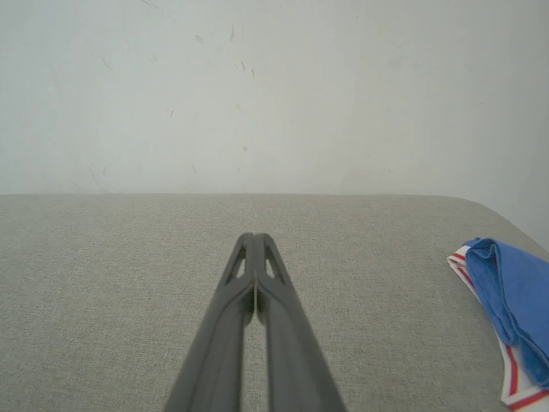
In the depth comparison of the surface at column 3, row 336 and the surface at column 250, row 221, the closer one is the surface at column 3, row 336.
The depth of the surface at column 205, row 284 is 0.28 m.
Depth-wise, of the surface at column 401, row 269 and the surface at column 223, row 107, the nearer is the surface at column 401, row 269.
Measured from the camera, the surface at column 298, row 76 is 0.56 m away.
